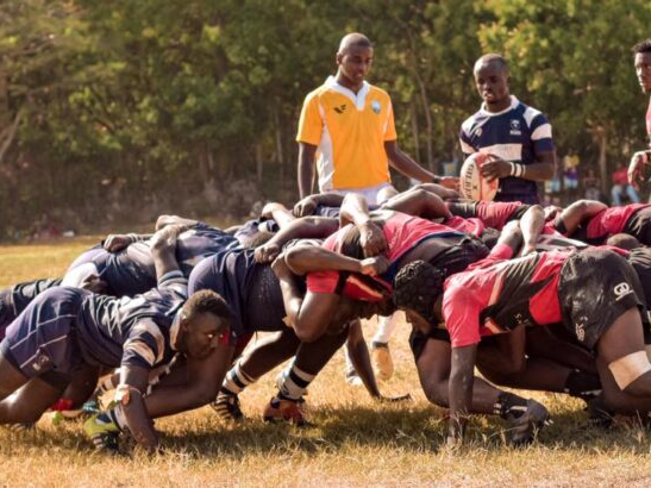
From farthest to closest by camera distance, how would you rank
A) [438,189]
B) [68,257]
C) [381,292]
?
[68,257] > [438,189] > [381,292]

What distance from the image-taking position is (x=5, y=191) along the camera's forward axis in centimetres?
4822

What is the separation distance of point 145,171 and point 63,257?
1995 cm

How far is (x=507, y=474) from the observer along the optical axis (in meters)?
6.60

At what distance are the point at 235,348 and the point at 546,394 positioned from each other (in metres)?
2.03

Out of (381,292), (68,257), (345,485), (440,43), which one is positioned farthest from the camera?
(440,43)

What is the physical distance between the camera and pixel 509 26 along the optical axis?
40623 millimetres

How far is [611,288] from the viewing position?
7114 millimetres

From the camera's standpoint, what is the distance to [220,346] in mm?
8151

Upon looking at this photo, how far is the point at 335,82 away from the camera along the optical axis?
11.0 metres

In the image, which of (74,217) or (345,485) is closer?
(345,485)

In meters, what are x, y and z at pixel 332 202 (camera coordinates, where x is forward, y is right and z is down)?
(9.72, 0.05, -0.28)

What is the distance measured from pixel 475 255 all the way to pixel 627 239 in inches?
40.4

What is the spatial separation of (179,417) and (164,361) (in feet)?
4.09

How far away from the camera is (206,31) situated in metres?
45.6

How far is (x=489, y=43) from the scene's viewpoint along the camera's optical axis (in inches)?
1560

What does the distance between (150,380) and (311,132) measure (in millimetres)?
3313

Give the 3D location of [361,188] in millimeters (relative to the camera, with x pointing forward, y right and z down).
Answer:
(10977, 277, -430)

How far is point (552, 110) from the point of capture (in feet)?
135

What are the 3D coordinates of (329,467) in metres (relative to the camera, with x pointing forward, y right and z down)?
(7.17, 0.02, 1.13)

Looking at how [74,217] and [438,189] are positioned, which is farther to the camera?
[74,217]

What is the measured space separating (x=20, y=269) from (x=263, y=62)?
20975 millimetres
